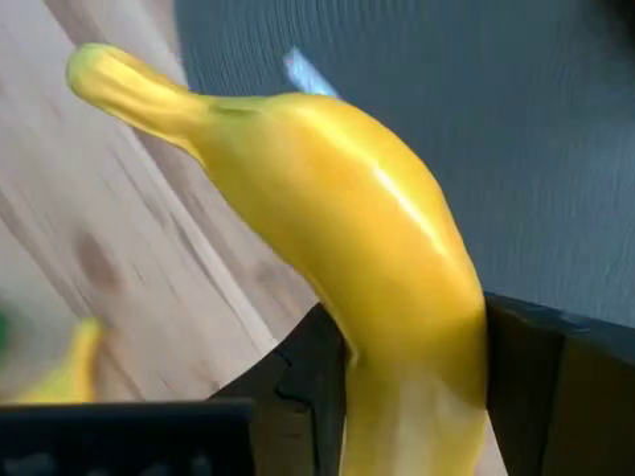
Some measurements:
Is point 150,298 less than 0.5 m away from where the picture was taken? yes
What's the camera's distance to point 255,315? about 0.238 m
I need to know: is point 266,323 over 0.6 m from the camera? no
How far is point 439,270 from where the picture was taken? about 0.080 m
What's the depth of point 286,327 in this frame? about 0.234 m
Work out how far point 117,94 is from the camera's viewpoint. about 0.090 m
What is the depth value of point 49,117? about 0.256 m
